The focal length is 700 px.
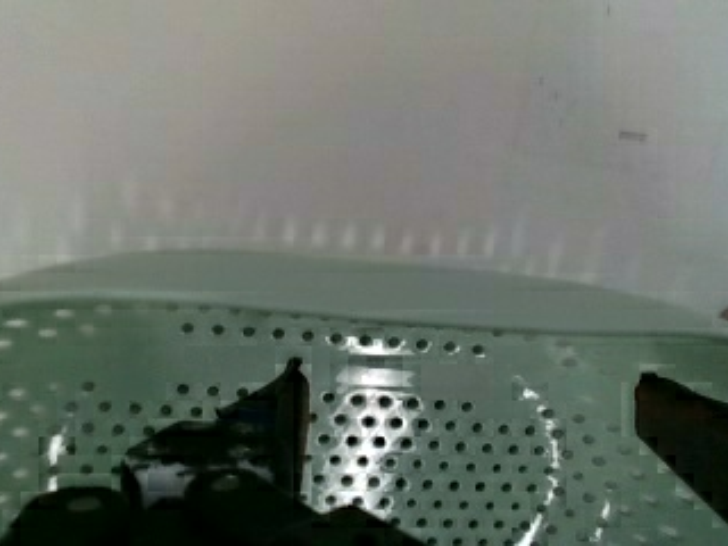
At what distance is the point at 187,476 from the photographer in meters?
0.109

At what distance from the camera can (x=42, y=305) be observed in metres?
0.199

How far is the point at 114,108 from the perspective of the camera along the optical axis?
0.197 m

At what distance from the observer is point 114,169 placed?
19.8cm

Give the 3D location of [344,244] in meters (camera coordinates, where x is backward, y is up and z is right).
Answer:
(-0.205, 0.008, -0.006)

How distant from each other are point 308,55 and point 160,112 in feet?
0.148

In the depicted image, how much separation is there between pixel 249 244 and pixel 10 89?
0.262 feet

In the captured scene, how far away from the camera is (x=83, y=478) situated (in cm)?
20.2

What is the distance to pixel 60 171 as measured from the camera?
0.645 feet

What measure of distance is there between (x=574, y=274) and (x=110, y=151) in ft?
0.460

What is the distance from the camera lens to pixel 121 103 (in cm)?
19.7

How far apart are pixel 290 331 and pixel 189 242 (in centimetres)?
3.9

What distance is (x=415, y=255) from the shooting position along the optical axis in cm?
20.8

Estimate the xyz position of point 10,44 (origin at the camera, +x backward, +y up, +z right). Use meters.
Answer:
(-0.194, 0.065, -0.100)

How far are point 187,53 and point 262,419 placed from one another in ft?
0.386

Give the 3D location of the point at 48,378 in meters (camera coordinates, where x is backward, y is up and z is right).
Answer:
(-0.201, -0.031, -0.091)

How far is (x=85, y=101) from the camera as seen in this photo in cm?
19.6

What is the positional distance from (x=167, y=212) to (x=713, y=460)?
14.8 centimetres
